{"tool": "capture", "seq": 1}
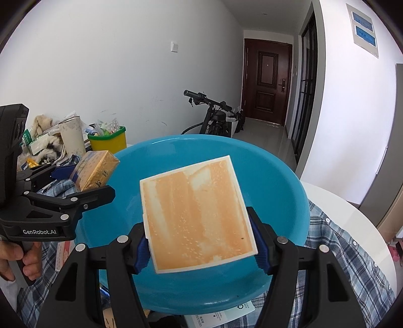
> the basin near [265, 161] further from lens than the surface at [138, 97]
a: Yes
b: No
b: No
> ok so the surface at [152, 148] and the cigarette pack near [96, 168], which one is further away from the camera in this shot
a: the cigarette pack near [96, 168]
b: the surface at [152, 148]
b: the surface at [152, 148]
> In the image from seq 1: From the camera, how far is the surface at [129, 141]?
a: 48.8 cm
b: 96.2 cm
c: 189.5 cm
b: 96.2 cm
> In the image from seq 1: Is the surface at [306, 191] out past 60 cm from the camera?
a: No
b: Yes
a: No
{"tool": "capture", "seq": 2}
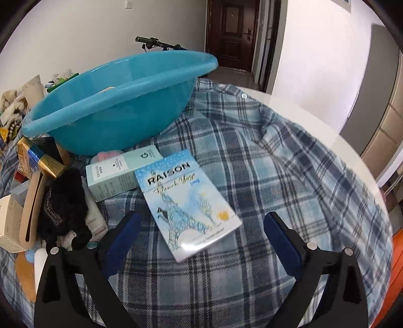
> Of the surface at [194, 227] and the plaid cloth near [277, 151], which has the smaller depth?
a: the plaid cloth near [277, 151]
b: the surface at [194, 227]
b: the surface at [194, 227]
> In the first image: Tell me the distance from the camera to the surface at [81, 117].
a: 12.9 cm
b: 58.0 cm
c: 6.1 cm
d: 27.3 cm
b: 58.0 cm
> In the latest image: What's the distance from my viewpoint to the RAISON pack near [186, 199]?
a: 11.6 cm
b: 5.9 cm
a: 11.6 cm
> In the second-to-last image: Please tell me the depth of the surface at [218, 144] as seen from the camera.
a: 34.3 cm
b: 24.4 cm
a: 34.3 cm
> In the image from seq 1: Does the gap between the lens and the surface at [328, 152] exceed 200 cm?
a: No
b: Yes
a: No
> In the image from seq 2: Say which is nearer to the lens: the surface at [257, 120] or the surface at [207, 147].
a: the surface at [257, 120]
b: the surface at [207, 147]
b: the surface at [207, 147]
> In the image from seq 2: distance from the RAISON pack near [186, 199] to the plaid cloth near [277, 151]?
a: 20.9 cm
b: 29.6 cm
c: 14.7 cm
c: 14.7 cm
